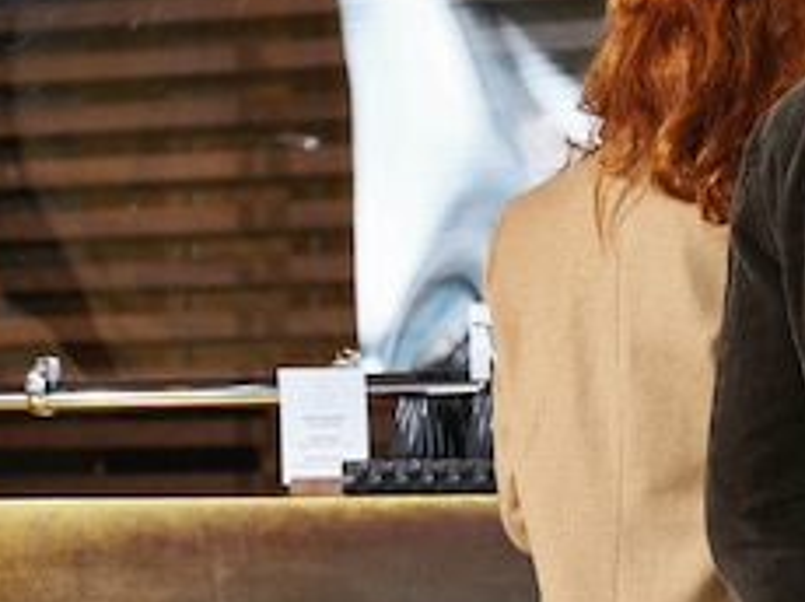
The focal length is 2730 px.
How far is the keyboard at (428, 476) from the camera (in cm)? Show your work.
Edges: (342, 477), (495, 477)
Actual span ≈ 18.9 cm
Span in pixels = 495 − 342 = 153 px
Depth = focal length × actual span / span in pixels = 2730 × 18.9 / 153 = 337.2 cm
